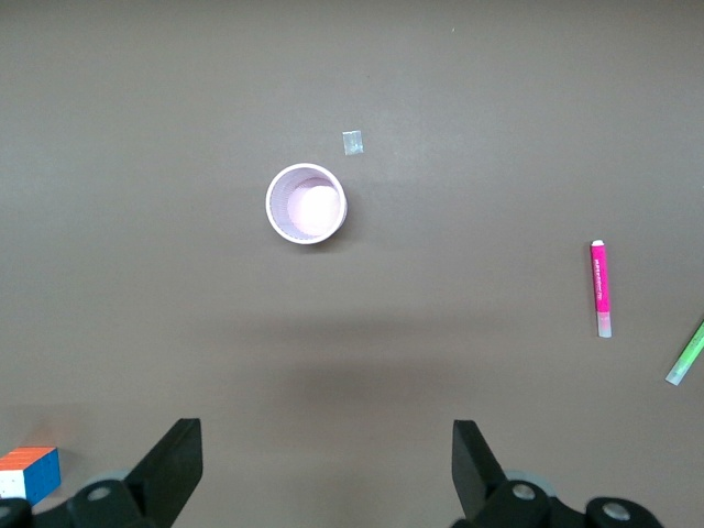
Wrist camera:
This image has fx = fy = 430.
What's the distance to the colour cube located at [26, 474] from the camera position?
Roughly 57.2 centimeters from the viewpoint.
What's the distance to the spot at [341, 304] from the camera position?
Roughly 58.7 centimeters from the viewpoint.
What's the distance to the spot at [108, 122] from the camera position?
Roughly 56.5 centimeters from the viewpoint.
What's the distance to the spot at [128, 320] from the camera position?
Roughly 59.8 centimeters from the viewpoint.
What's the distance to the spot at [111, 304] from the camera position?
Roughly 59.6 centimeters from the viewpoint.
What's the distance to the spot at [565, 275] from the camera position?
Roughly 57.3 centimeters from the viewpoint.
